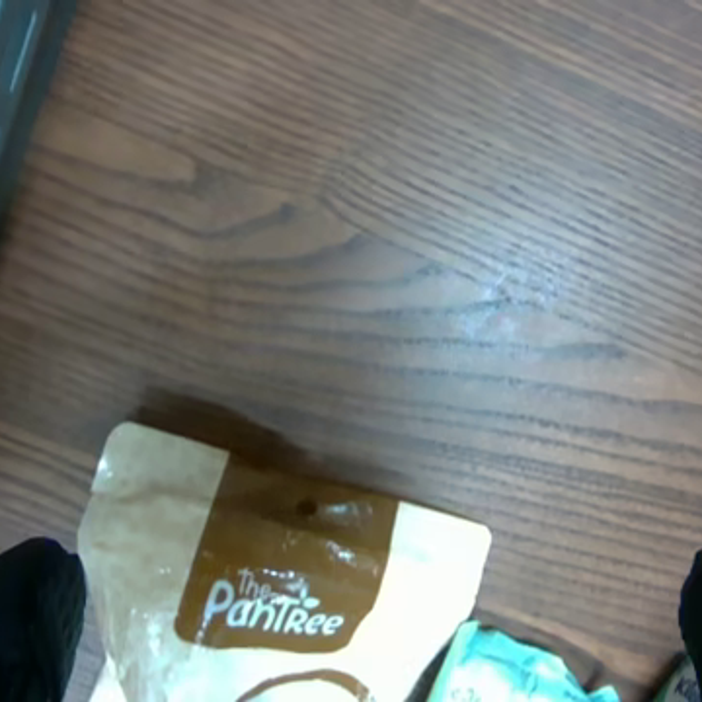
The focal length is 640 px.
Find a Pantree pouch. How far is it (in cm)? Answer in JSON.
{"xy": [283, 584], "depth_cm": 22.8}
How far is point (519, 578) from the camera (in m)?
0.268
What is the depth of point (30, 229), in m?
0.241
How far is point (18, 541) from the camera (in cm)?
25.3
